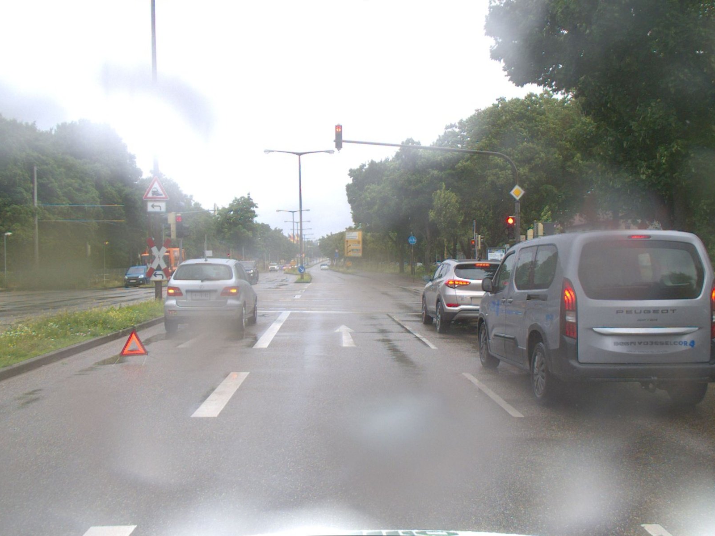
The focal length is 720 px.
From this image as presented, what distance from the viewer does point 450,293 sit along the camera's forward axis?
622 inches

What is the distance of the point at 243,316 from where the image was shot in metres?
16.2

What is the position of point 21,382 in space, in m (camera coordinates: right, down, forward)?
(-4.39, 1.43, 9.49)

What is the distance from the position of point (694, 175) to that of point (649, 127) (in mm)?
1533

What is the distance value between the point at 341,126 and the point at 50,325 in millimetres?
14969

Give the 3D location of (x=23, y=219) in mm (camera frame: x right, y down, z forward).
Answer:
(-32001, -4403, 69469)

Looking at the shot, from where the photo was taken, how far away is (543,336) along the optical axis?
733cm

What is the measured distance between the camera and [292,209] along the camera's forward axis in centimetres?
5737

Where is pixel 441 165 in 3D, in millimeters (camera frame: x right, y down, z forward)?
(7274, -8471, 62053)

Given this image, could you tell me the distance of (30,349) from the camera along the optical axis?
11.1 m

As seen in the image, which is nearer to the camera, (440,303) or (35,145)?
(440,303)

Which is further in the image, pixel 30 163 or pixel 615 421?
pixel 30 163

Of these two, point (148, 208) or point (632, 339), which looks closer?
point (632, 339)

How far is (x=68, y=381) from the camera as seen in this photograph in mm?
10715

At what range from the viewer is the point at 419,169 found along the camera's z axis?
6137cm

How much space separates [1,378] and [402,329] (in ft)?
31.4

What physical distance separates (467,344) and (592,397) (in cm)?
852

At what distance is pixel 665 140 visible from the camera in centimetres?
1762

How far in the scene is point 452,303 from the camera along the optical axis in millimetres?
15894

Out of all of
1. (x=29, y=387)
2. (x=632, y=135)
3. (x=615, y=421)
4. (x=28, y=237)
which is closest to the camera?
(x=615, y=421)

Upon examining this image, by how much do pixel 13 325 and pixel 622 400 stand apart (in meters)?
10.4

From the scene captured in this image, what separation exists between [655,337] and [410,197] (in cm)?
5611

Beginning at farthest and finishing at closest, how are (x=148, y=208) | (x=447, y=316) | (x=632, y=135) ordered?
(x=148, y=208) > (x=632, y=135) > (x=447, y=316)
